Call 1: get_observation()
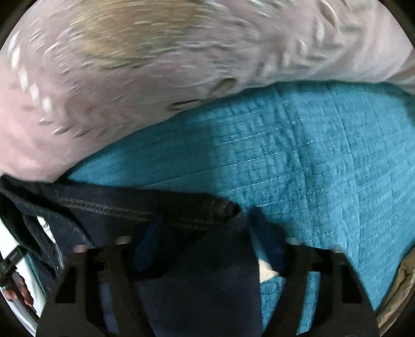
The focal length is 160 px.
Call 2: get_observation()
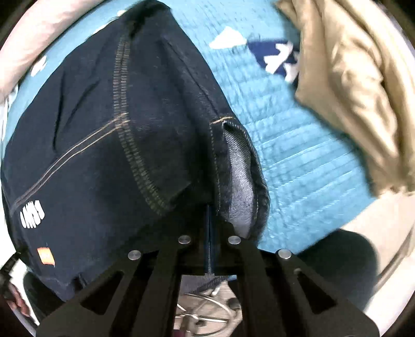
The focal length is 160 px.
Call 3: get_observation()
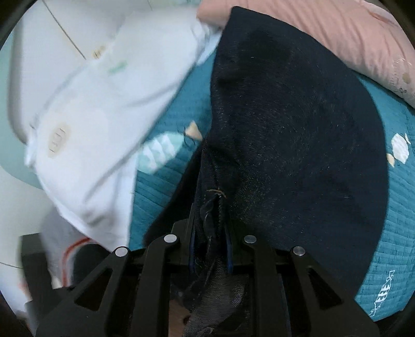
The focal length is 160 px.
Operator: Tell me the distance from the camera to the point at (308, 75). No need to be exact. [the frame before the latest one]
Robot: 9 cm
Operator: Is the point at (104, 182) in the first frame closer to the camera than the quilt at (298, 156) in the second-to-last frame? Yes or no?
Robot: no
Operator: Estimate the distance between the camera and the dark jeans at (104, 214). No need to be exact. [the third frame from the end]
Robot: 11 cm
